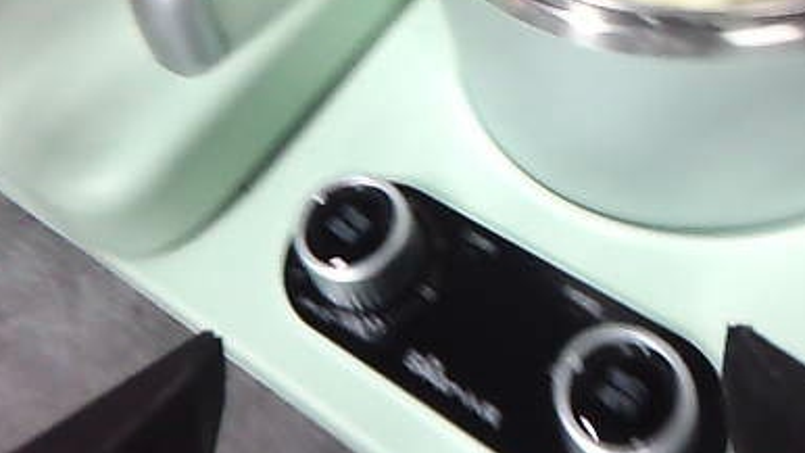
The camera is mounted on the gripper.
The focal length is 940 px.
**Question:** need to line up on the lidded small steamer seen at column 703, row 105, how much each way
Answer in a sentence.
**Answer:** Move 5.2 cm right and 0.2 cm up to align with the lidded small steamer seen at column 703, row 105.

**Question:** Work out how far the lidded small steamer seen at column 703, row 105 is from the camera's viewpoint. Answer in a sentence.
**Answer:** I'd estimate 21.2 cm.

